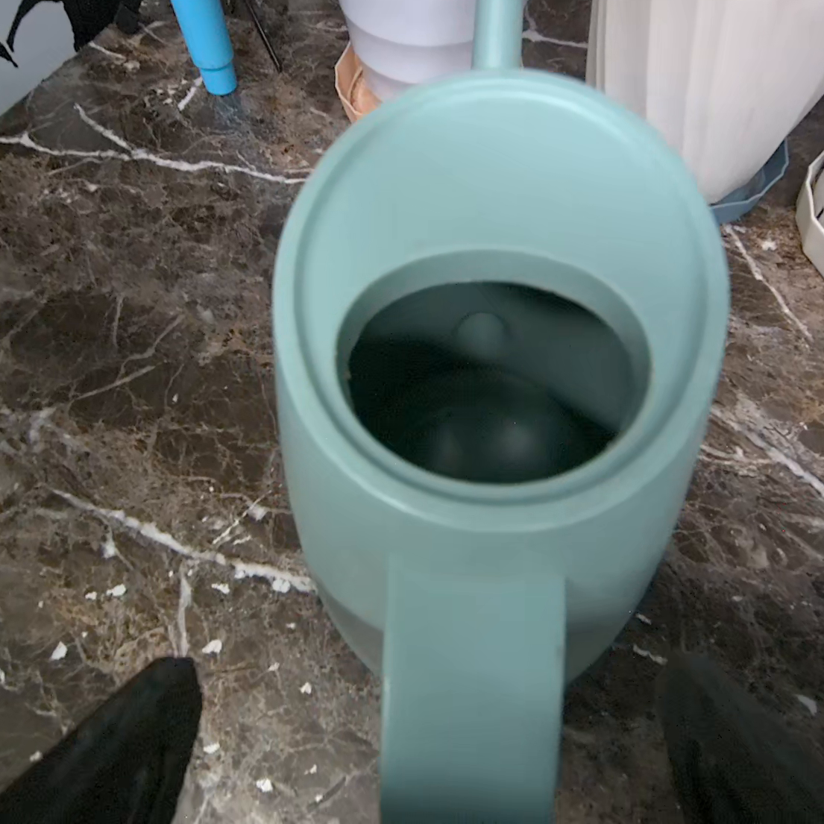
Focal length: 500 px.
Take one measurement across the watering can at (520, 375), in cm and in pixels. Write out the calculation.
Real size ≈ 6.9 cm
Edge pixels: (277, 379), (719, 372)
Size in the image = √((719 - 277)² + (379 - 372)²) = 442 px
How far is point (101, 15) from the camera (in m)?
0.487
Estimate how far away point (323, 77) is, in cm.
39.5
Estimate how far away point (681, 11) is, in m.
0.213
